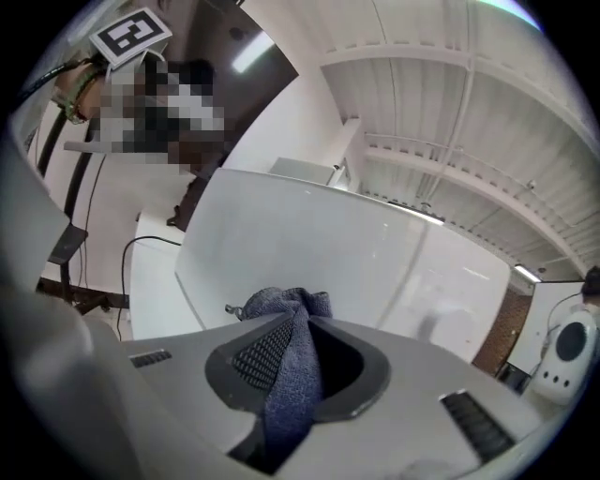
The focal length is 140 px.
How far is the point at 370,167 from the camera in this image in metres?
2.466

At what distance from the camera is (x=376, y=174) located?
2575 mm

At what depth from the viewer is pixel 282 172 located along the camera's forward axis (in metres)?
0.995

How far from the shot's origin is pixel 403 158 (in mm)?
1705

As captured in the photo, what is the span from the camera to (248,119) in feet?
1.468

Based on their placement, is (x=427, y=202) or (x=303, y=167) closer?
(x=303, y=167)

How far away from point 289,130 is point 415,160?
1926 mm

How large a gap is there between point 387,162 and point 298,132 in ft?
5.388

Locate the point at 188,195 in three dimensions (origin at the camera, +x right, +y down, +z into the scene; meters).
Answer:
(-0.521, -0.214, 0.531)

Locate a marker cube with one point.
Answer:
[131, 37]

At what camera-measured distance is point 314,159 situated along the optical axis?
4.879ft

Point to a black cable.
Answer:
[144,237]

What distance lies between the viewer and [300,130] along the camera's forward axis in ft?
3.803

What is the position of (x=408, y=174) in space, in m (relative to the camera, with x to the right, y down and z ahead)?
(1.935, -1.219, 2.065)

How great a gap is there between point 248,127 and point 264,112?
621 millimetres

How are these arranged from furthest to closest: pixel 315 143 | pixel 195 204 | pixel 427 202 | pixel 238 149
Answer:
pixel 427 202, pixel 315 143, pixel 238 149, pixel 195 204

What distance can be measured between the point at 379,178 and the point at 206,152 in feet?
10.410

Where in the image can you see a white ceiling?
[451, 122]

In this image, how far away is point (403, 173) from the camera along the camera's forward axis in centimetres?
212.0

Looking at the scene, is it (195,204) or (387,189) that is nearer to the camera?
(195,204)

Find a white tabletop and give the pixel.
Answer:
(155, 292)

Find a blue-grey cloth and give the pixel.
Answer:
[285, 379]
